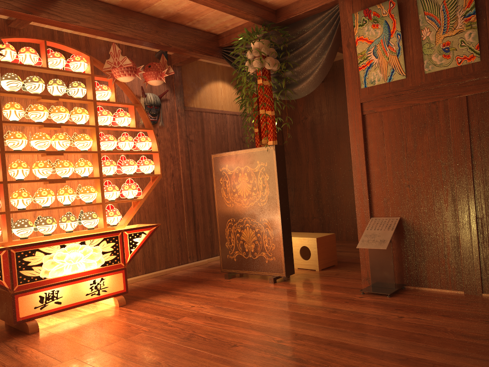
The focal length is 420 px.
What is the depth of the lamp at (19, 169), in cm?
317.7
